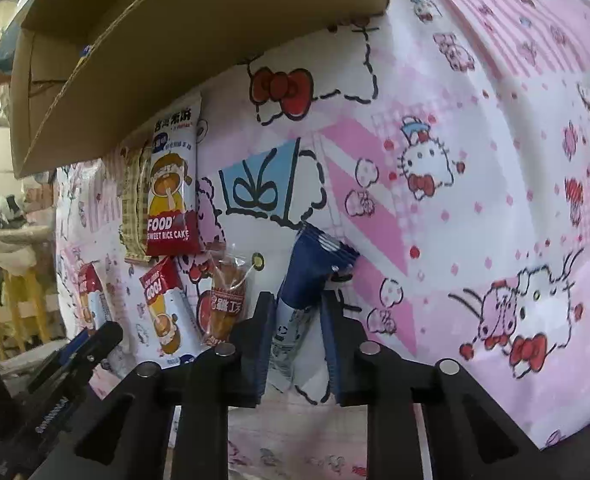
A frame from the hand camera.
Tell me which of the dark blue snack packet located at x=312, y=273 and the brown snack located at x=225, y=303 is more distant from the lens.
the brown snack

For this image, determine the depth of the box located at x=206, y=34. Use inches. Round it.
around 4 inches

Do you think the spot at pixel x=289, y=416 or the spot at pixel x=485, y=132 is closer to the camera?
the spot at pixel x=485, y=132

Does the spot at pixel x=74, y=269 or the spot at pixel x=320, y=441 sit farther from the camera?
the spot at pixel x=74, y=269

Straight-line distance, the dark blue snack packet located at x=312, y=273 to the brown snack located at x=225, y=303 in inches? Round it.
around 2 inches

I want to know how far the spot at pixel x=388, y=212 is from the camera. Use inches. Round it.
around 4 inches

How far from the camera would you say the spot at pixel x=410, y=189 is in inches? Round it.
around 4 inches

